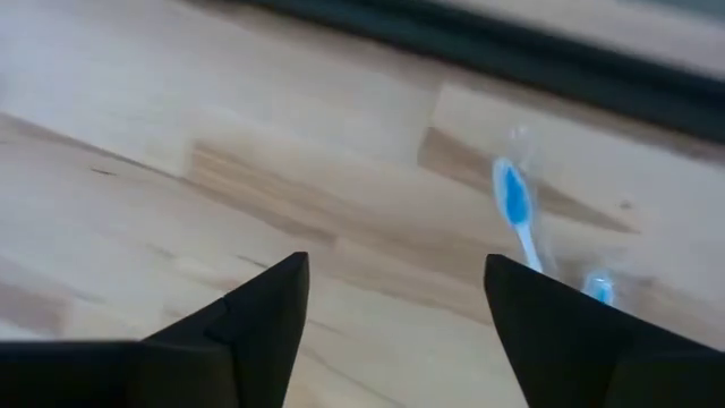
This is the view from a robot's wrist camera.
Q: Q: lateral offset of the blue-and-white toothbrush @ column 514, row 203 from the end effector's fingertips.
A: My estimate is 62 millimetres right.
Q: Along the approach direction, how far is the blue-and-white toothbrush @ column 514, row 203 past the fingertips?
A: Roughly 68 millimetres ahead of the tips.
